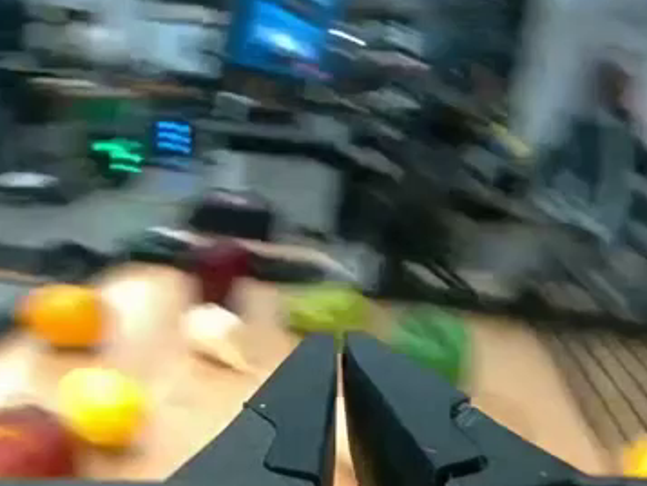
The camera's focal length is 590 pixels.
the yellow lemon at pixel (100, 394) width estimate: 6 centimetres.
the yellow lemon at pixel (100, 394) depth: 41 centimetres.
